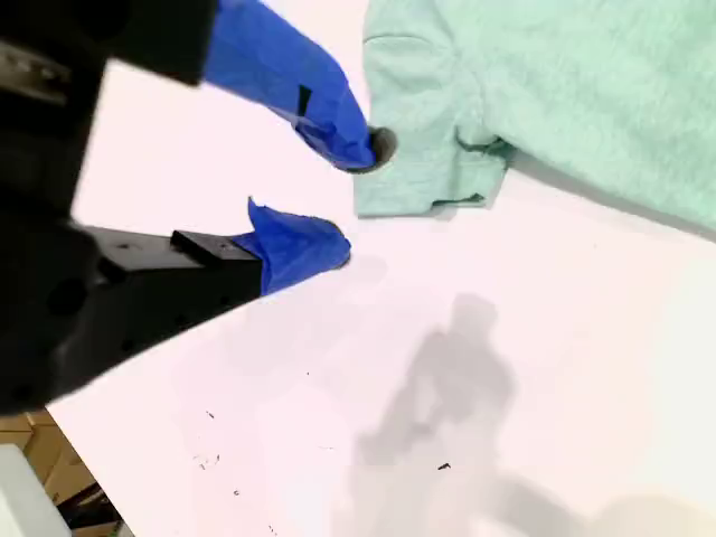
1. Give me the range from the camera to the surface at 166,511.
roughly 0.21m
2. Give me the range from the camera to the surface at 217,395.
roughly 0.20m
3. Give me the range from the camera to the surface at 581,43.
roughly 0.12m
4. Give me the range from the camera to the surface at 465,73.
roughly 0.14m
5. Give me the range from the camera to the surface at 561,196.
roughly 0.13m
